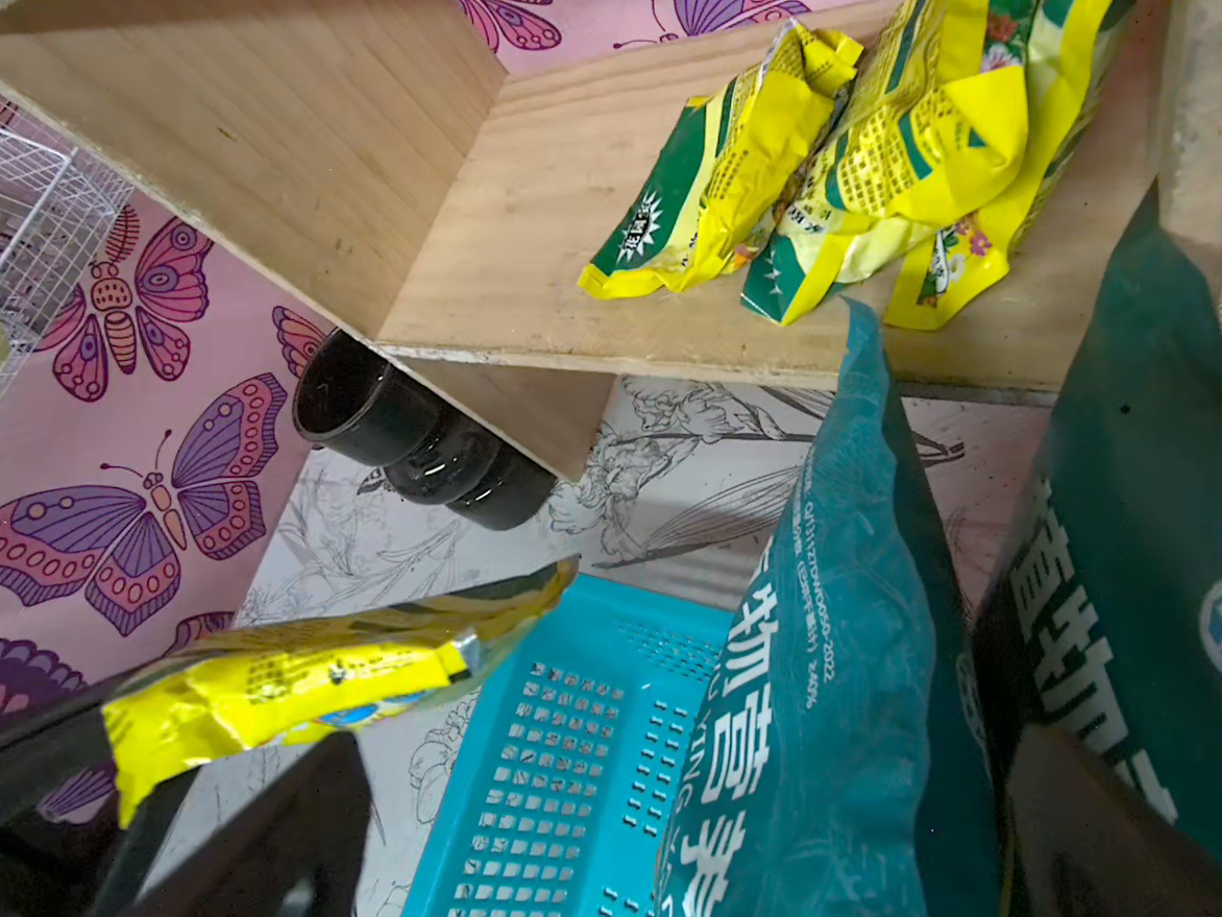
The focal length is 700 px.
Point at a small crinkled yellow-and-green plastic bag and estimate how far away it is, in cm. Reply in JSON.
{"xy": [743, 136], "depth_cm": 23.5}
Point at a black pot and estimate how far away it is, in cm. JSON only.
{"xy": [368, 409], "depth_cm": 43.8}
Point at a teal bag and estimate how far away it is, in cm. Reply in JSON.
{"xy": [827, 866], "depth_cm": 14.3}
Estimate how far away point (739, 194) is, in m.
0.230
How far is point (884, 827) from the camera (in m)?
0.138
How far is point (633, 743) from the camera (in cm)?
44.9
